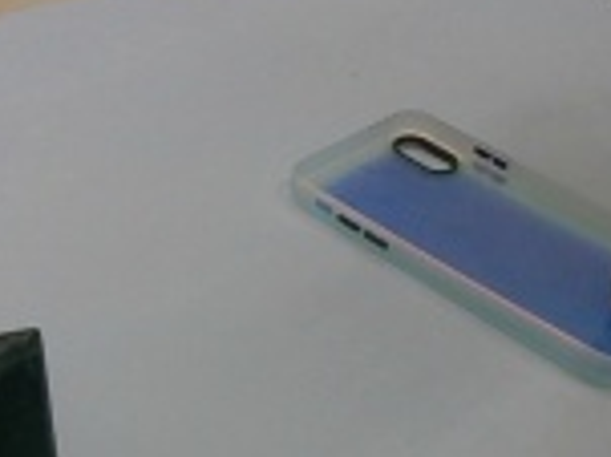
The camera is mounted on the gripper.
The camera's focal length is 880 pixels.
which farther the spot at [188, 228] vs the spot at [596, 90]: spot at [596, 90]
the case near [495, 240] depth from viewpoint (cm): 31.2
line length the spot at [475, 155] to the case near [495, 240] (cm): 6.0
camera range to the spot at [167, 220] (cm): 31.7
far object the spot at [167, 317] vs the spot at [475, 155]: spot at [475, 155]
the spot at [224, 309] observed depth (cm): 27.7
